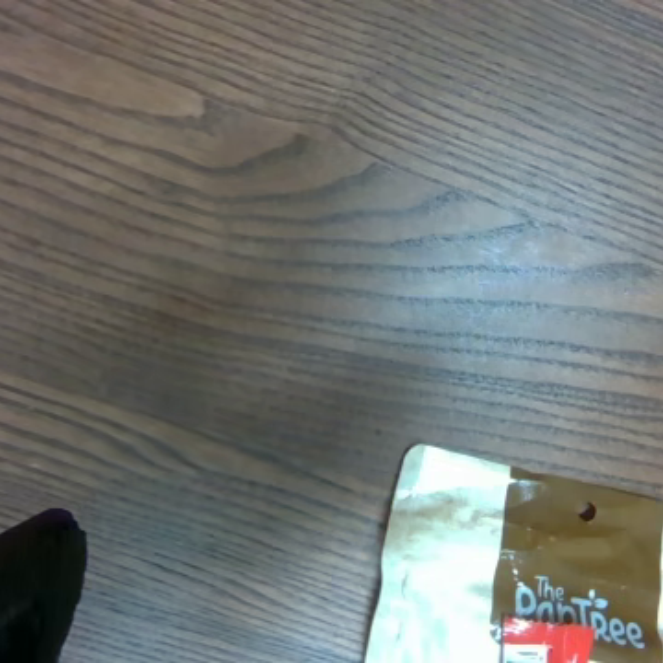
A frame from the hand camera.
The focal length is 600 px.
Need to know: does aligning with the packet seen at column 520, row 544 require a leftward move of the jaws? No
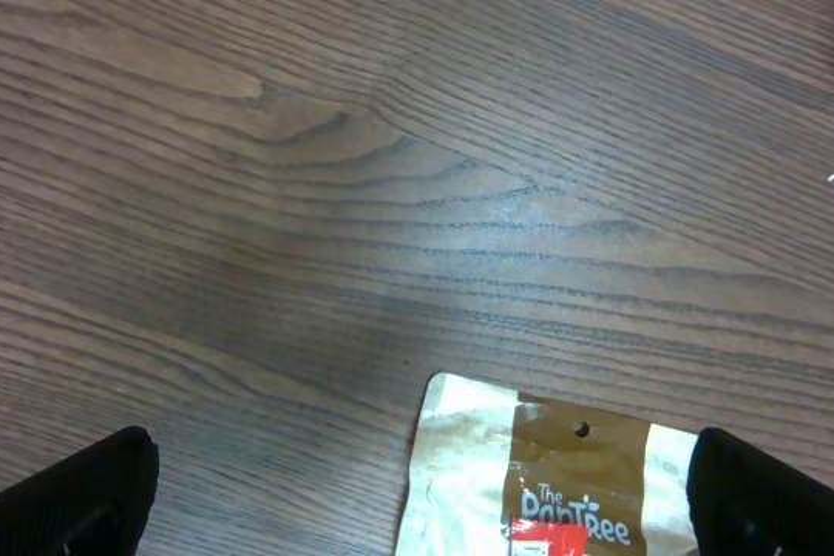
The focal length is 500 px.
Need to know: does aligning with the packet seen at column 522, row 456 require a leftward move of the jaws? No
